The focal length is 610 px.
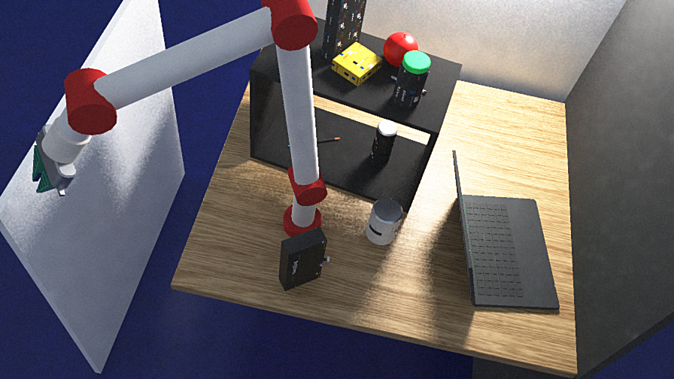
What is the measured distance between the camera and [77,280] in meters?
1.711

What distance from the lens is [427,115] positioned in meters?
1.331

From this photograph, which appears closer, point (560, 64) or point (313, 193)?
point (313, 193)

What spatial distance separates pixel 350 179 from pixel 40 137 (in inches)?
30.66

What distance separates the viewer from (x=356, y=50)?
1.381 metres

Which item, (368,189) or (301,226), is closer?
(301,226)

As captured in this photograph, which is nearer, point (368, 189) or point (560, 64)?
point (368, 189)

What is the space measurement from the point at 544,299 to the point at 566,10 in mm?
782

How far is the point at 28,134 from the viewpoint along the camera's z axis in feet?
8.563

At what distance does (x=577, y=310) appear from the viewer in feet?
4.746

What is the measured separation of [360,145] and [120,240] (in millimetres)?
889

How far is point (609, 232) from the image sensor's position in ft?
4.484

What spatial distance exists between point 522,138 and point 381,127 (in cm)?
48.8

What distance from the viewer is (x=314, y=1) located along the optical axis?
5.805 ft

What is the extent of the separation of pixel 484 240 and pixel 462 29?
631 millimetres

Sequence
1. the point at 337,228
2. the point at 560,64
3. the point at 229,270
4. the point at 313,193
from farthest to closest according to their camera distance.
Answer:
the point at 560,64 > the point at 337,228 > the point at 229,270 > the point at 313,193

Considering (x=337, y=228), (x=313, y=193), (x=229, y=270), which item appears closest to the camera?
(x=313, y=193)

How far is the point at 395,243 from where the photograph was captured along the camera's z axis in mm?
1513

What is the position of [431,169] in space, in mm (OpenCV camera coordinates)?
(259, -55, 1659)

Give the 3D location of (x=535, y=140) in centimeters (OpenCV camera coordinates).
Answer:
(57.9, -14.1, 176.4)

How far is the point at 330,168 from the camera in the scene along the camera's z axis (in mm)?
1607

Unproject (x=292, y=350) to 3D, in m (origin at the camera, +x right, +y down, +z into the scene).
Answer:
(-0.163, 0.587, 2.204)

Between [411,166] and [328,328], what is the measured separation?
2.913ft
